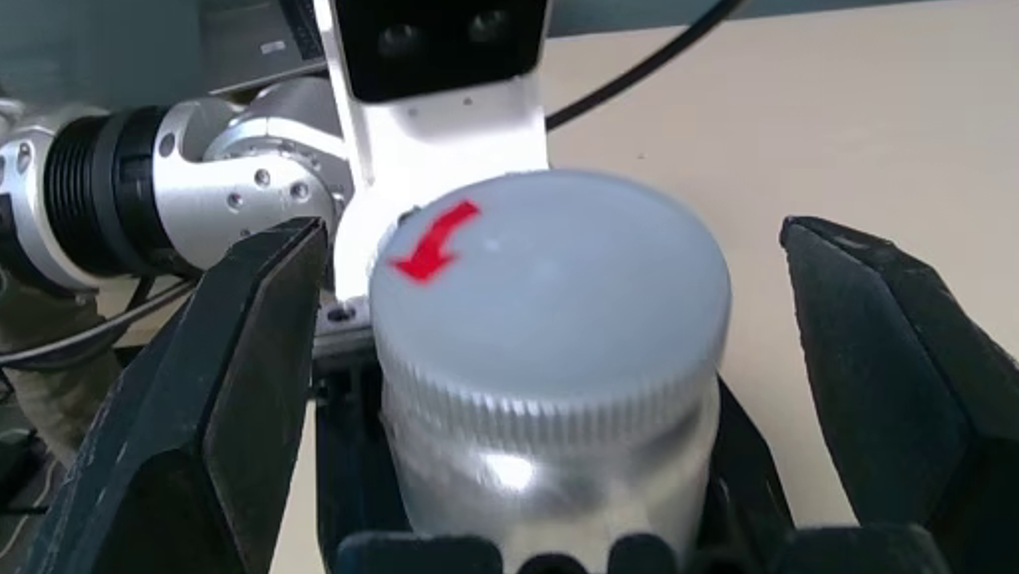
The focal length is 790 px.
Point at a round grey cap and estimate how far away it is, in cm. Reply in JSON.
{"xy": [551, 304], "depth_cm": 10.9}
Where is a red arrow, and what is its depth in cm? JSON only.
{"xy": [428, 261], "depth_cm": 12.0}
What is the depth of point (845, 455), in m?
0.10
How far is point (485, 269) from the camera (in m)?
0.12
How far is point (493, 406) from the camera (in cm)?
9.6
